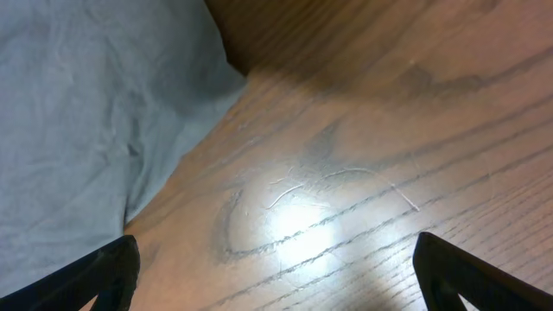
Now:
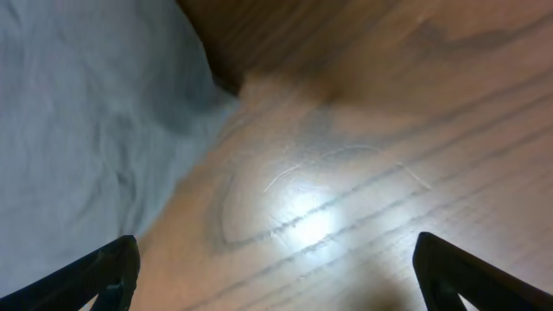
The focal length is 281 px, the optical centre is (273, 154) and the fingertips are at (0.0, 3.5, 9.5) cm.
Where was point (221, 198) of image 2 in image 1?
[229, 211]
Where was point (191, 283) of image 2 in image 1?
[195, 290]
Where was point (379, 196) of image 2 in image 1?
[374, 214]
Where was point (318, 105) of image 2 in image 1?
[322, 131]
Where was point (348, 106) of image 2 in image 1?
[349, 133]
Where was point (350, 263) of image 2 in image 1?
[346, 276]
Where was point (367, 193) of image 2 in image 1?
[363, 211]
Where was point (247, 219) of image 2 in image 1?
[252, 231]
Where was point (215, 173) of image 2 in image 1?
[225, 187]
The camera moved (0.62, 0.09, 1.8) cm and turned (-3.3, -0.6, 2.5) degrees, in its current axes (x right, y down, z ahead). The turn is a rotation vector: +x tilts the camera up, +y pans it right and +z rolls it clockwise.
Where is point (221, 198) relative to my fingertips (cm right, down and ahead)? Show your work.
Same point in image 1: (229, 211)
Lens distortion: small, but the parallax is too slight for a reliable depth
Depth by eye ≈ 17.8 cm
Right of the camera = (x − centre x) × depth / focal length = (221 − 273) × 17.8 / 281 = -3.3 cm
Down from the camera = (y − centre y) × depth / focal length = (198 − 154) × 17.8 / 281 = 2.8 cm
From the fingertips = (right, down, depth) − fingertips = (-3.3, 2.8, 17.8) − (0.0, 3.5, 9.5) = (-3.3, -0.7, 8.3) cm
If I closed now, would that point be between the fingertips? no
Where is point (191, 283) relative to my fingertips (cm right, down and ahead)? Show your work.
Same point in image 1: (195, 290)
Lens distortion: small
With the camera's turn undone = (195, 290) rotated by (3.3, 0.6, -2.5) degrees = (206, 273)
Parallax in x = 206 − 191 = 15 px
Pixels from centre = 206 − 273 = -67 px
Depth = (focal length × move right − pixels from centre × move ahead) / parallax = (281 × 0.62 − (-67) × 1.8) / 15 = (174.22 − (-120.6)) / 15 = 294.82 / 15 = 19.7 cm
Right of the camera = (x − centre x) × depth / focal length = (191 − 273) × 19.7 / 281 = -5.7 cm
Down from the camera = (y − centre y) × depth / focal length = (283 − 154) × 19.7 / 281 = 9.0 cm
From the fingertips = (right, down, depth) − fingertips = (-5.7, 9.0, 19.7) − (0.0, 3.5, 9.5) = (-5.7, 5.5, 10.2) cm
If I closed now, would that point be between the fingertips? no
